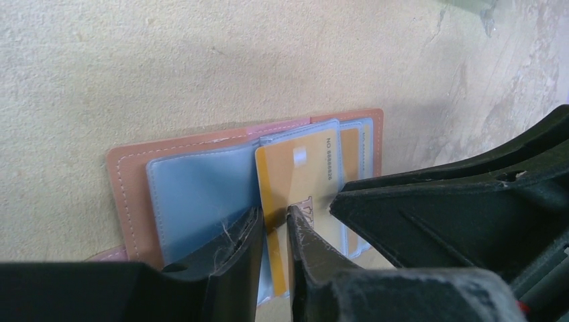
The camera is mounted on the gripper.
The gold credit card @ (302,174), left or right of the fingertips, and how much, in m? 0.015 metres to the right, more or less.
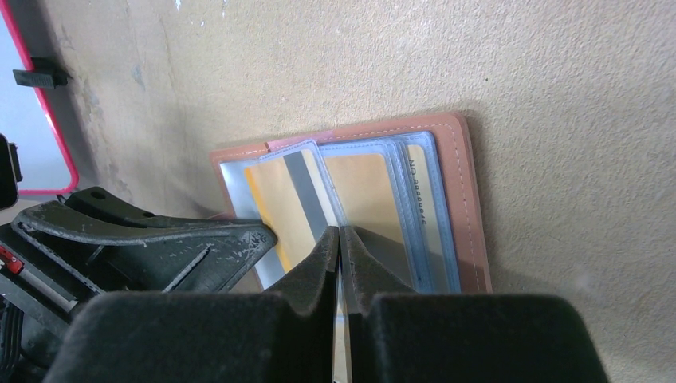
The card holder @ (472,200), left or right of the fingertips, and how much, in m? 0.043 metres to the right, more or less.
